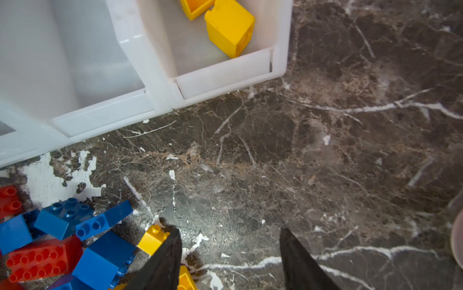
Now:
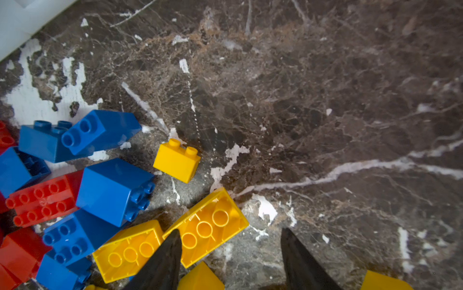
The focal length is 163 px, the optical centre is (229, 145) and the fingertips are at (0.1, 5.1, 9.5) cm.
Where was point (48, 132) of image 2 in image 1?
[61, 216]
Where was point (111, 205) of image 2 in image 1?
[100, 277]
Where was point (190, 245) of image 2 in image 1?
out of view
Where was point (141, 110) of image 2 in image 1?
[134, 198]
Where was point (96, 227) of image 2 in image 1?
out of view
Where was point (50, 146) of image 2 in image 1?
[60, 228]
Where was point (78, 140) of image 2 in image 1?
[87, 232]
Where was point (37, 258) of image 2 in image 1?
out of view
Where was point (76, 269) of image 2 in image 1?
out of view
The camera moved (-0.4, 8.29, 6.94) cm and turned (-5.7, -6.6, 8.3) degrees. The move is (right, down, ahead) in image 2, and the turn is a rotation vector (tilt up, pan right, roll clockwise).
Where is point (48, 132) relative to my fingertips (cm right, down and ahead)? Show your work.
In image 1: (61, 216)
Lens distortion: small, but non-square pixels can throw off triangulation
Depth by eye: about 12.4 cm
Right of the camera = (x - centre x) * depth / focal length = (48 - 229) * 12.4 / 163 = -13.8 cm
Down from the camera = (y - centre y) * depth / focal length = (132 - 145) * 12.4 / 163 = -1.0 cm
From the fingertips = (right, down, depth) - fingertips = (-13.8, -1.0, 12.4) - (0.1, 5.1, 9.5) = (-13.9, -6.1, 2.9) cm
Between the fingers? no
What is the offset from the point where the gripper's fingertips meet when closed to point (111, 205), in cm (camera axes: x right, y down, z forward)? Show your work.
In image 1: (100, 277)
Lens distortion: small, but non-square pixels can throw off triangulation
Depth by eye: about 12.3 cm
Right of the camera: about -8.9 cm
Down from the camera: about 4.3 cm
From the fingertips = (right, down, depth) - fingertips = (-8.9, 4.3, 12.3) - (0.1, 5.1, 9.5) = (-9.0, -0.8, 2.8) cm
Between the fingers? no
